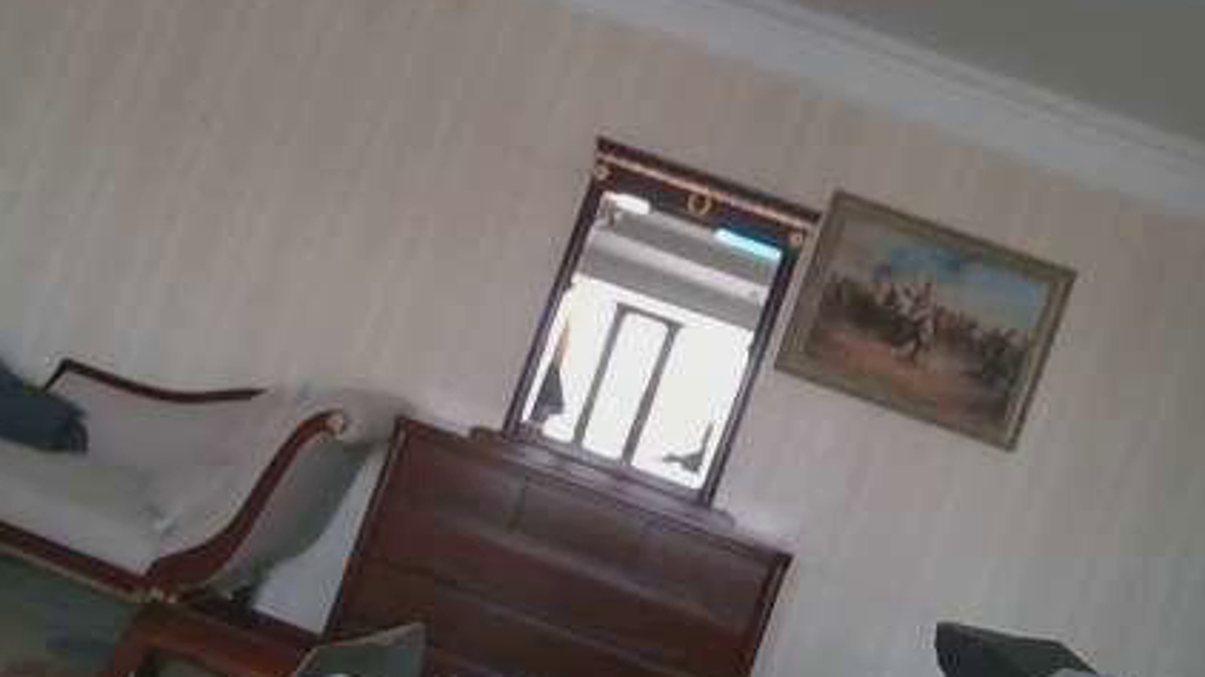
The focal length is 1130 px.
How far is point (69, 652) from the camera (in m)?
2.767
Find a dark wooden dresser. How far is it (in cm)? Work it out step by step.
Pixel: (563, 578)
Edges: (359, 525), (748, 667)
Span in pixels = sqrt((748 - 359)**2 + (667 - 525)**2) = 414 px
True span ~ 112.7 cm
Depth = focal length * true span / span in pixels = 1130 * 112.7 / 414 = 307.6 cm
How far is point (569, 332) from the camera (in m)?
3.510
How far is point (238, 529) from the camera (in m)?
2.818
